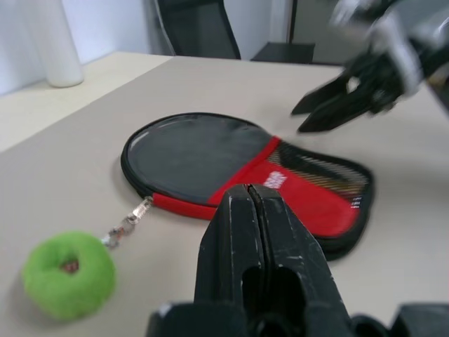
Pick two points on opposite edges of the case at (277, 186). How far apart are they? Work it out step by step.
Physical size ≈ 27.8 cm
Edge pixels: (127, 141), (369, 215)
Size in pixels = √((369 − 127)² + (215 − 141)²) = 253 px
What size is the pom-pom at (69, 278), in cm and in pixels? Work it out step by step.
Physical size ≈ 6.2 cm
Edge pixels: (53, 236), (84, 315)
Size in pixels = √((84 − 53)² + (315 − 236)²) = 85 px
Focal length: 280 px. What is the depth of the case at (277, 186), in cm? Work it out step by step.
Distance from the camera = focal length × physical size / size in pixels = 280 × 27.8 / 253 = 30.8 cm
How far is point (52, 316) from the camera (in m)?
0.181
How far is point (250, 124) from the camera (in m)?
0.378
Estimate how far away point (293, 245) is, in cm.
6.4
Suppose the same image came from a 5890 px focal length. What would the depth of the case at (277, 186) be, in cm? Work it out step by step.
Distance from the camera = focal length × physical size / size in pixels = 5890 × 27.8 / 253 = 647.2 cm
